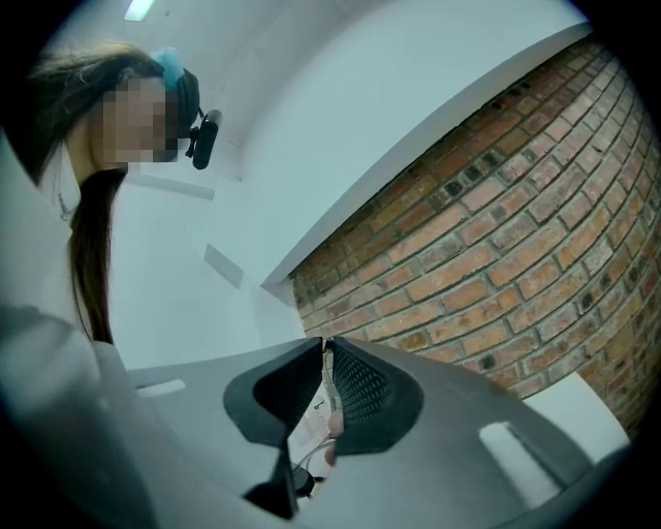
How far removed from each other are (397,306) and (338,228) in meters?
0.34

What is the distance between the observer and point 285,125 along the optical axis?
2.162ft

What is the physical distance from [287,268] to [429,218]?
51.7 centimetres

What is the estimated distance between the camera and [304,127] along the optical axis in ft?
1.73

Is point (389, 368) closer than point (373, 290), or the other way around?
point (389, 368)

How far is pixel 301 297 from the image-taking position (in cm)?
70.6

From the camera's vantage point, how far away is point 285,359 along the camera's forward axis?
7.3 centimetres

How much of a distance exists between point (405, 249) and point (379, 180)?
20.2 cm

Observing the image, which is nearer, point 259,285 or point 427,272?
point 427,272

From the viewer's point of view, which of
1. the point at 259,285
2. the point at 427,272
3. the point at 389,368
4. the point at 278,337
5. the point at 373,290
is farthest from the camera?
the point at 259,285

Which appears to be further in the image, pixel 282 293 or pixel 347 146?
pixel 282 293

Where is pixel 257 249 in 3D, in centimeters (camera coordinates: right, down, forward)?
(-33.8, -6.8, 68.0)

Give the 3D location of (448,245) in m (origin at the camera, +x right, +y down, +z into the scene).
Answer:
(0.291, -0.047, 0.330)

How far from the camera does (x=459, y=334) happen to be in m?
0.29

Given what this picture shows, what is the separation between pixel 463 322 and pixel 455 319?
0.02 metres

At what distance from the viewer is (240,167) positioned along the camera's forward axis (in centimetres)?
107.9

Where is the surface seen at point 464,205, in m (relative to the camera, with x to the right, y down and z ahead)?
(0.334, -0.148, 0.306)

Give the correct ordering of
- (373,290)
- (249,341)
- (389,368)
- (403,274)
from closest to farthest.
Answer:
(389,368), (403,274), (373,290), (249,341)

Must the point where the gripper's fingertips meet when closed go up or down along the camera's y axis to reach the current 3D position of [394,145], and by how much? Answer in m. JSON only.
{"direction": "up", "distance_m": 0.320}

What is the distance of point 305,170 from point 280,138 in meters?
0.43

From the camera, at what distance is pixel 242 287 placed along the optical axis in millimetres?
644

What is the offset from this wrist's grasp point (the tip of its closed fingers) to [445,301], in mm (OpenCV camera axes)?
(285, 36, 216)

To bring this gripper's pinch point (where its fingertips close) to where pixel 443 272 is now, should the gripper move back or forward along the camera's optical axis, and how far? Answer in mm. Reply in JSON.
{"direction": "forward", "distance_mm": 228}

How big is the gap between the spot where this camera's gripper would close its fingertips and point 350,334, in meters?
0.44

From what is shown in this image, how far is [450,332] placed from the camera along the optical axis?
0.30m

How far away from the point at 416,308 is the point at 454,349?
5.61 inches

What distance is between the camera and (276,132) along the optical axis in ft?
2.38
